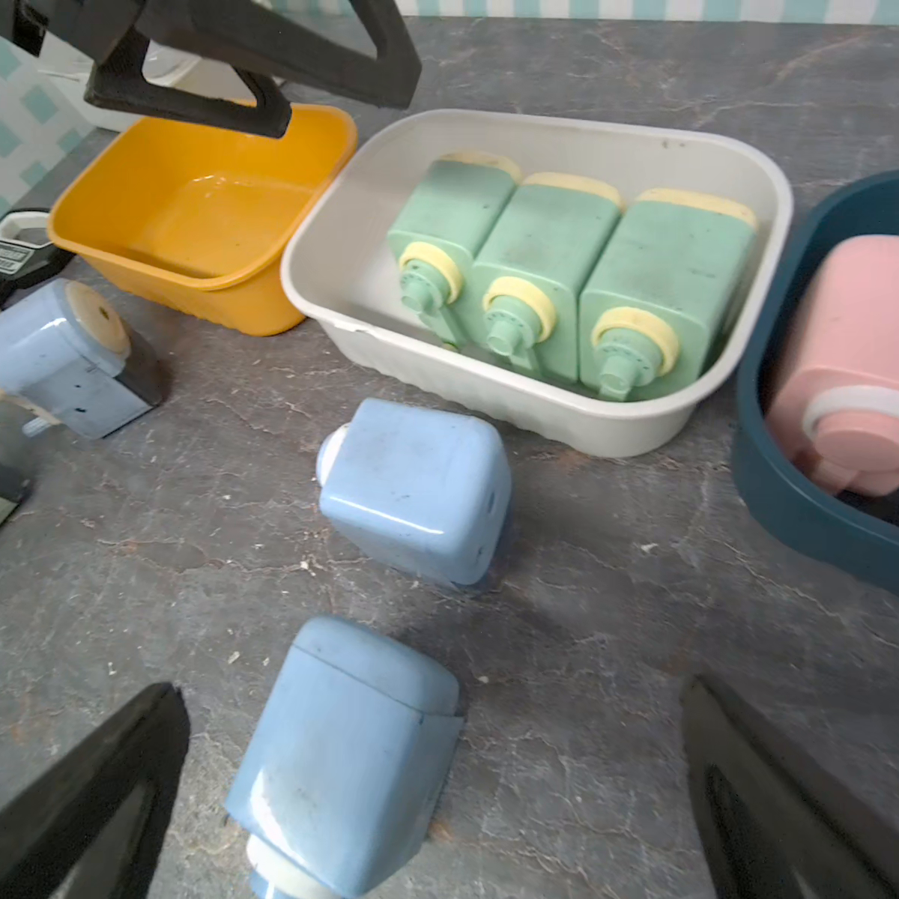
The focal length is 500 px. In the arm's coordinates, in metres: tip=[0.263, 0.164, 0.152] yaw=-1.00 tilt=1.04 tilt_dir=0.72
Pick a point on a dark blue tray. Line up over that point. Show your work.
Dark blue tray: pixel (808, 515)
Spot straight below the gripper: (511, 752)
Offset right in the picture ≈ 0.116 m
Offset up in the picture ≈ 0.067 m
Picture right, in the arm's axes = (cos(yaw), sin(yaw)) = (cos(-1.00), sin(-1.00)) = (0.540, -0.841)
Picture up, in the arm's axes = (-sin(yaw), cos(yaw)) = (0.841, 0.540)
Move = offset right × picture right + offset up × picture up = 0.116 × (0.540, -0.841) + 0.067 × (0.841, 0.540) = (0.119, -0.061) m
Goal = tip + move = (0.263, 0.164) + (0.119, -0.061) = (0.382, 0.103) m
Distance to move = √(0.119² + (-0.061)²) = 0.134 m
Already lined up (within 0.02 m)? 0.134 ≥ 0.02, so no
